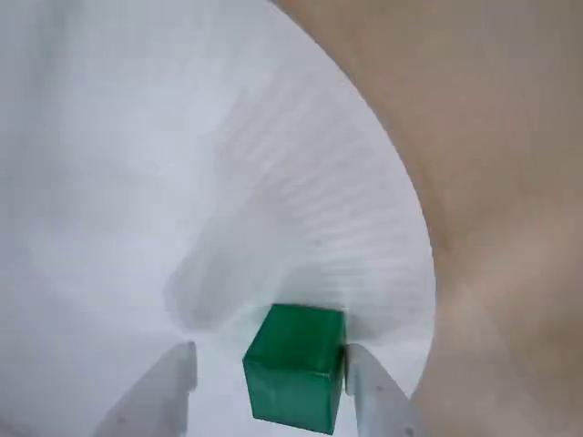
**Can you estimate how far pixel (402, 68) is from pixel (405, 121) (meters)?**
0.012

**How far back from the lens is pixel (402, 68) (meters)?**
0.074

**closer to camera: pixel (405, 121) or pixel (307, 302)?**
pixel (405, 121)

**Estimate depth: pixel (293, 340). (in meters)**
0.093

